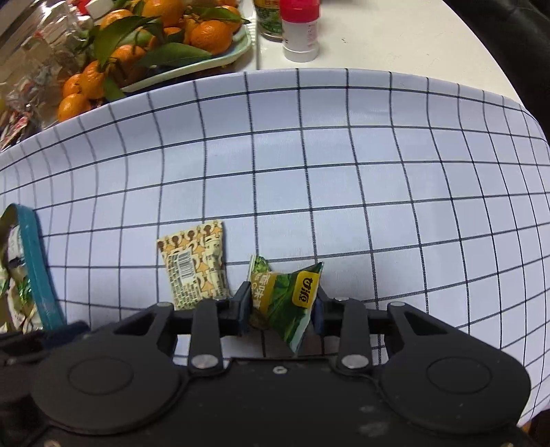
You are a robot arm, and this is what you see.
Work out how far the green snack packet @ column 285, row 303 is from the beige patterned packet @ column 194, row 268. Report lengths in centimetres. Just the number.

7.4

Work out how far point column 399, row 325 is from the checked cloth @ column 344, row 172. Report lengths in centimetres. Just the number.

14.6

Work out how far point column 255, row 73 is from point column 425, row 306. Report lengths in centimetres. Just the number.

22.3

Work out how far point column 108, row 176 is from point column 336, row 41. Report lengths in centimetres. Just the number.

29.3

